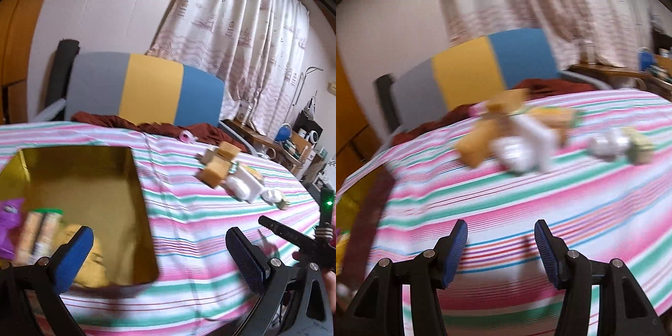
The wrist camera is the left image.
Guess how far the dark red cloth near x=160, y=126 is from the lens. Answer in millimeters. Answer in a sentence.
It's roughly 592 millimeters from the lens.
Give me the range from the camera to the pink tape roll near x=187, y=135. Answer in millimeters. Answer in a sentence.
The pink tape roll near x=187, y=135 sits about 584 millimeters away.
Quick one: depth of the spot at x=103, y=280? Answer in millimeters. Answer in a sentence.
It's about 135 millimeters away.
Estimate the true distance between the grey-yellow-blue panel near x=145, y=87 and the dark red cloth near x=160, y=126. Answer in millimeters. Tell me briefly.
approx 521 millimeters
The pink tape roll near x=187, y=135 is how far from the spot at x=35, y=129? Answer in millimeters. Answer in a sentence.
That's roughly 563 millimeters.
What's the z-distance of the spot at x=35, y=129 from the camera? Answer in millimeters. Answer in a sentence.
Its depth is about 407 millimeters.
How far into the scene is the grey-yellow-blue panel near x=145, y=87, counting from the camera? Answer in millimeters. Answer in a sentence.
Its depth is about 940 millimeters.
